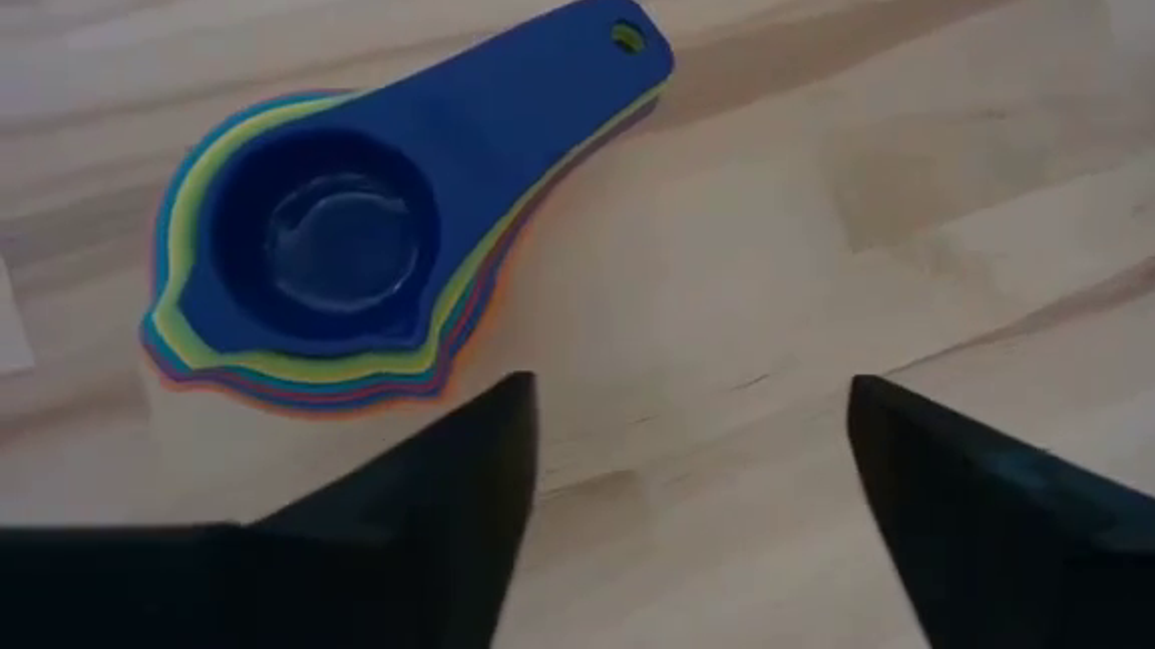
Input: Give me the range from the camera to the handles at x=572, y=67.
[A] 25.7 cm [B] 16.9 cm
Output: [B]
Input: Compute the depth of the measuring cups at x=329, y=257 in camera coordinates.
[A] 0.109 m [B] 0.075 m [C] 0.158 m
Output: [C]
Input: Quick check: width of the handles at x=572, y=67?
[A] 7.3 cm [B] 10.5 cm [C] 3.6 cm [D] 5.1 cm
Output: [C]
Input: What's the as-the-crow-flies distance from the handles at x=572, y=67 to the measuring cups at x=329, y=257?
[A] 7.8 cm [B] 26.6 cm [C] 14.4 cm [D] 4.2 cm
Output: [A]
